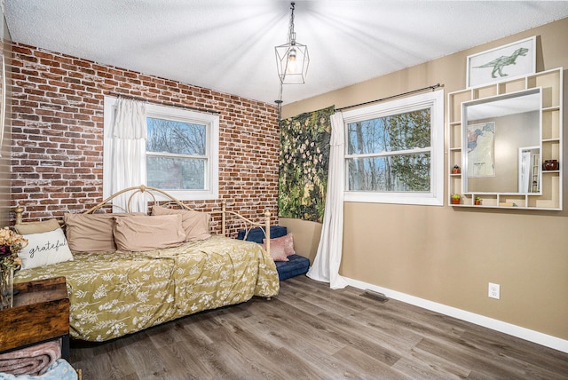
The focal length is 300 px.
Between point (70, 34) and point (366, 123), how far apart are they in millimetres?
3170

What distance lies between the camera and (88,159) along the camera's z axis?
10.2 ft

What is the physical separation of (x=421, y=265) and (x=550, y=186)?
130 centimetres

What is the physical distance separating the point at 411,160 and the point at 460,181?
0.61 metres

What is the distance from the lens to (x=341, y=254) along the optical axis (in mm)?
3816

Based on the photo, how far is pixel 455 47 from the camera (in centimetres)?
278

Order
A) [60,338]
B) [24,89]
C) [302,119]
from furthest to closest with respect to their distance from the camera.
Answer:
[302,119] > [24,89] > [60,338]

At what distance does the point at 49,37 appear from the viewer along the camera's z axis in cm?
264

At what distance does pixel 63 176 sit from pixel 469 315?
412 cm

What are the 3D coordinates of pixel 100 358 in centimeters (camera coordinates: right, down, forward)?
(-132, 121, 214)

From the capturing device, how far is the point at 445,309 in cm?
290

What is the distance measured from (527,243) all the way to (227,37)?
10.1ft

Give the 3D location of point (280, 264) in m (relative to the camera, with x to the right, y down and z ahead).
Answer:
(-0.05, 0.99, 3.97)

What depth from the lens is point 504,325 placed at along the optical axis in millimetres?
2543

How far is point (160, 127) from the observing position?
3699mm

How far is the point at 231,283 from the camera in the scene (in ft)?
9.66

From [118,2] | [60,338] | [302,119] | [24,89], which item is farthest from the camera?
[302,119]

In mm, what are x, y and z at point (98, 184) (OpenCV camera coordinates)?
(-1976, -61, 3150)

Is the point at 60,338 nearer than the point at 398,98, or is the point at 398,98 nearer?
the point at 60,338

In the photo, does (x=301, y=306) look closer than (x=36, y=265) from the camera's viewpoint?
No

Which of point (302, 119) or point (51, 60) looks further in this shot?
point (302, 119)

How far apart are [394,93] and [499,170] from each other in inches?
53.2

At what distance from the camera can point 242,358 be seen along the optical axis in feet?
7.08
